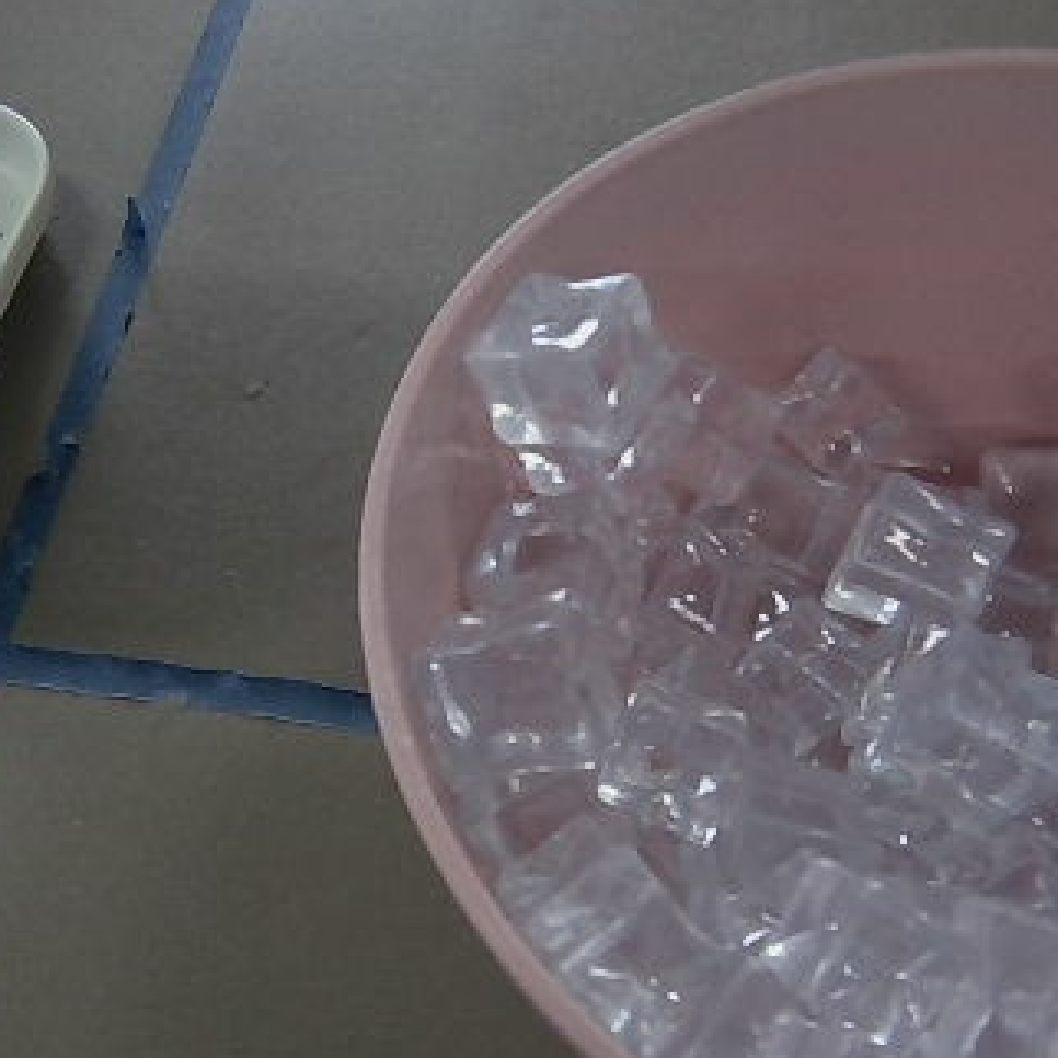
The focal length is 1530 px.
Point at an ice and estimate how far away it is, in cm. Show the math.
Pixel: (921, 556)
Edge pixels: (853, 534), (984, 595)
Size in the image = sqrt((984 - 853)**2 + (595 - 534)**2) = 145 px
Actual size ~ 2.4 cm
Depth = focal length * actual size / size in the image = 1530 * 2.4 / 145 = 25.3 cm
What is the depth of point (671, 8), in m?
0.422
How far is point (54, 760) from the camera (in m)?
0.312
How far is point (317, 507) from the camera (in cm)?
34.1
